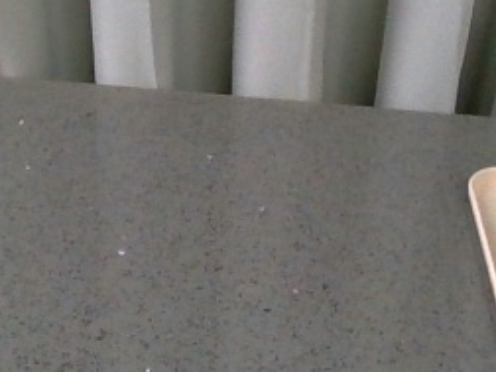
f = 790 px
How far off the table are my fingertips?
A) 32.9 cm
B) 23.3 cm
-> B
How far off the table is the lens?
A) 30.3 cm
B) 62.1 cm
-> A
